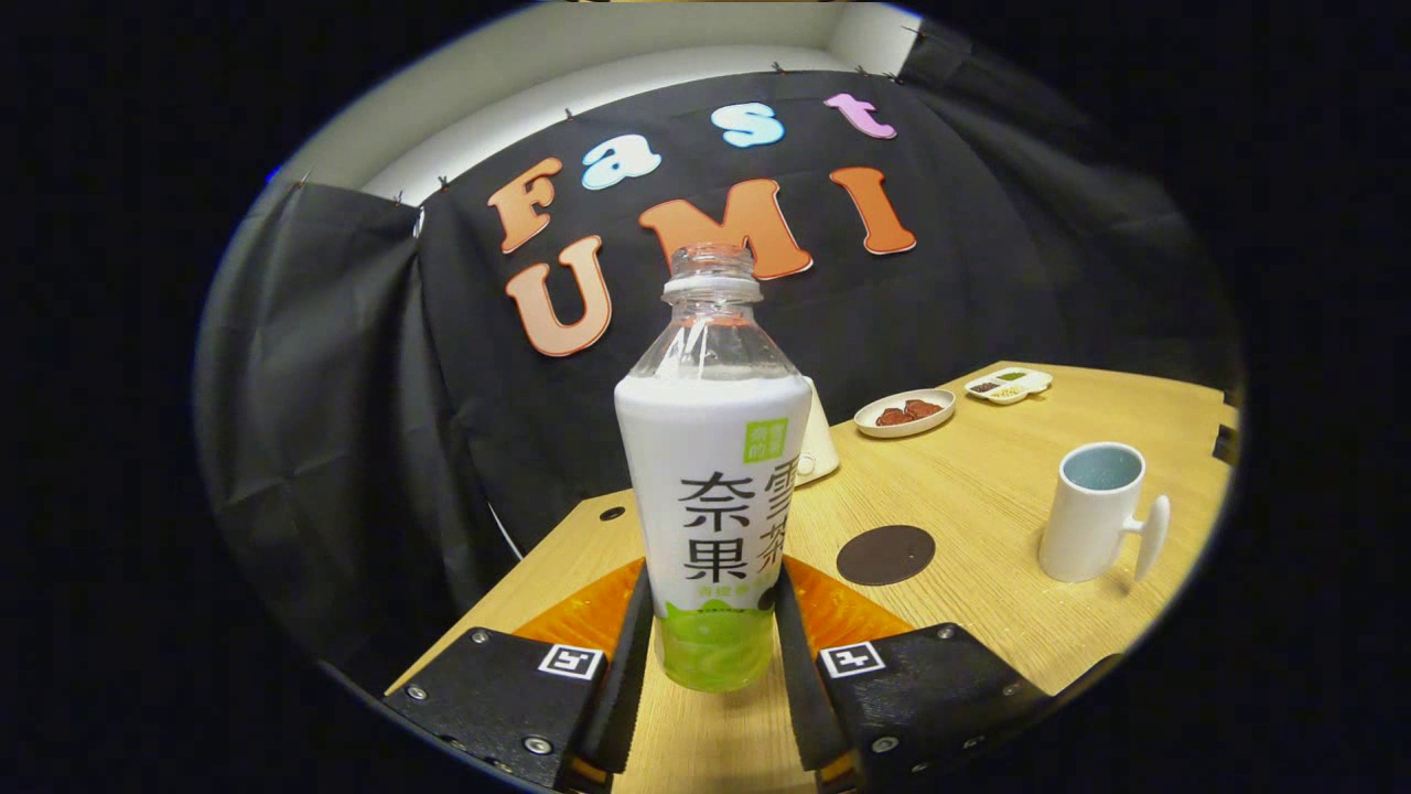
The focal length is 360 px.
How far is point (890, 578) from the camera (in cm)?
21.2
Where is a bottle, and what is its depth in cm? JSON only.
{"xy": [712, 398], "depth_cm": 8.2}
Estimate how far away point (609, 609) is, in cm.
9.8
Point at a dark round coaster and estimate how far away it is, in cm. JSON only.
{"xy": [889, 553], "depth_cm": 24.2}
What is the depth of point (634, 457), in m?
0.096
